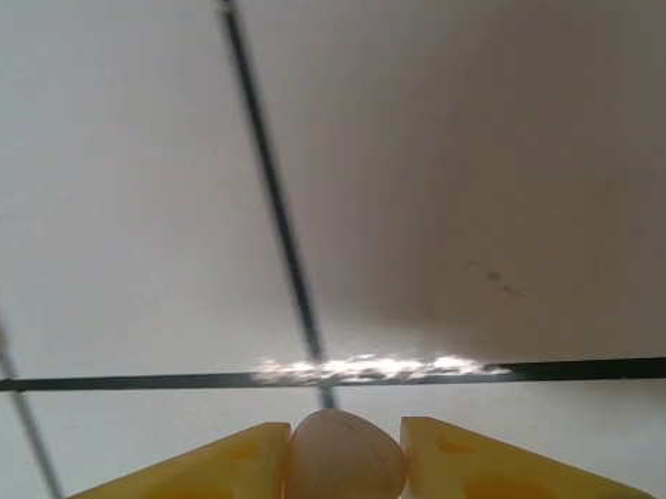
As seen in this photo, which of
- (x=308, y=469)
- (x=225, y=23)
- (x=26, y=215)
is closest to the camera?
(x=308, y=469)

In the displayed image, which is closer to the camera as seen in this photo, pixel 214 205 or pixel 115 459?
pixel 214 205

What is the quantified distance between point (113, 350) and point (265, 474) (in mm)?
85

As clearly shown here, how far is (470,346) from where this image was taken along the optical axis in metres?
0.107

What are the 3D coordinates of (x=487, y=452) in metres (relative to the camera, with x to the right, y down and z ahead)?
(0.021, 0.028, 0.076)

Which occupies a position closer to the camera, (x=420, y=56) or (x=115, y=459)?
(x=420, y=56)

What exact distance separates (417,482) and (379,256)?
44 millimetres

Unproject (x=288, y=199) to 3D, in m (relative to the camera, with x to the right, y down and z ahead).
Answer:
(-0.009, -0.010, 0.112)

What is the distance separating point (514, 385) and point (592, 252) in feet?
0.098

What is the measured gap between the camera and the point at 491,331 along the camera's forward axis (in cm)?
10.5

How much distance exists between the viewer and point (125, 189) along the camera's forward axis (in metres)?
0.126

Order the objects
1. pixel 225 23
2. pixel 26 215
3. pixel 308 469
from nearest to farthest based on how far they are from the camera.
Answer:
pixel 308 469
pixel 225 23
pixel 26 215

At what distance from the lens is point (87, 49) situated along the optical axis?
0.388ft

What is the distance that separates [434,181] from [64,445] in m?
0.133

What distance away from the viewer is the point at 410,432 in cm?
8.4

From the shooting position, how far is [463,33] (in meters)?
0.091

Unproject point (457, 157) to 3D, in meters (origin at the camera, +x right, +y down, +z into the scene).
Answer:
(0.022, -0.016, 0.098)

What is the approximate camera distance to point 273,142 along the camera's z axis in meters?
0.109

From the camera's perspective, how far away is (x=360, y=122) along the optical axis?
102 millimetres

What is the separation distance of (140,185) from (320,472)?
0.076 meters

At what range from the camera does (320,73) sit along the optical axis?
0.102 meters

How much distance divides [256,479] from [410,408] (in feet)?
0.173
